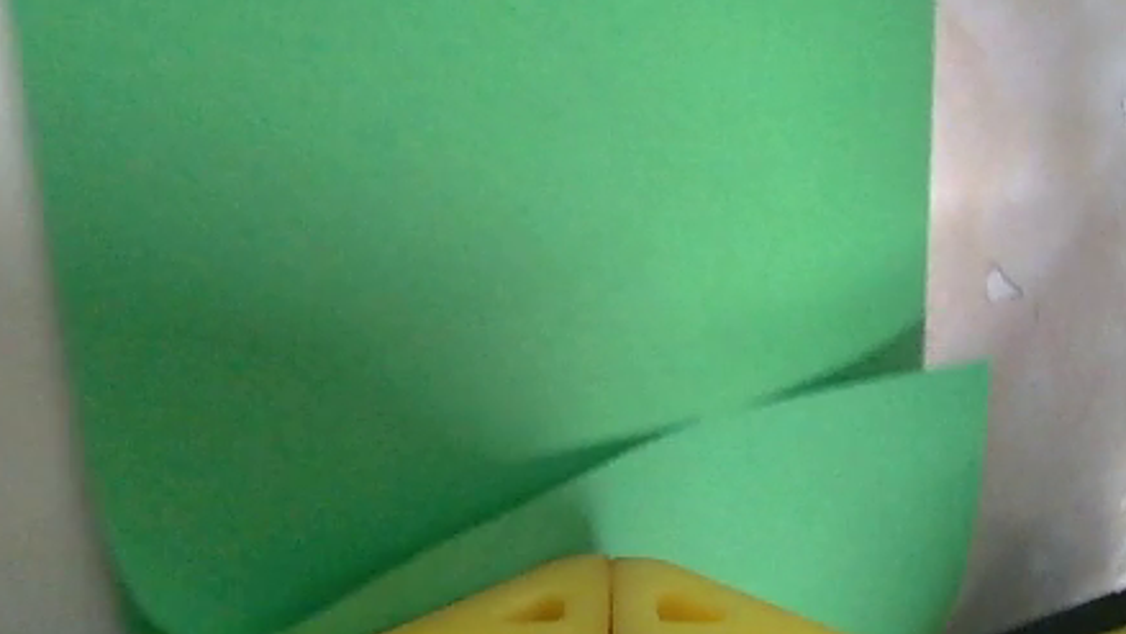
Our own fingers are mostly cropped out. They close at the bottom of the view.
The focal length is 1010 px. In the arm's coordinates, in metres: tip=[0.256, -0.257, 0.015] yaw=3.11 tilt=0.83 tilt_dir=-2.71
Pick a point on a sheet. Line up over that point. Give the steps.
Sheet: at (465, 78)
Spot straight below the gripper: (585, 596)
Gap right in the picture ~ -0.014 m
Gap up in the picture ~ 0.049 m
Picture right, in the arm's axes = (cos(yaw), sin(yaw)) = (cos(3.11), sin(3.11)) = (-1.000, 0.032)
Picture up, in the arm's axes = (-sin(yaw), cos(yaw)) = (-0.032, -1.000)
Move = gap right * picture right + gap up * picture up = -0.014 * (-1.000, 0.032) + 0.049 * (-0.032, -1.000) = (0.012, -0.049) m
New position = tip + move = (0.256, -0.257) + (0.012, -0.049) = (0.268, -0.306) m
Distance to move = sqrt(0.012**2 + (-0.049)**2) = 0.050 m
Lined up before the move (within 0.02 m)? 0.050 >= 0.02, so no
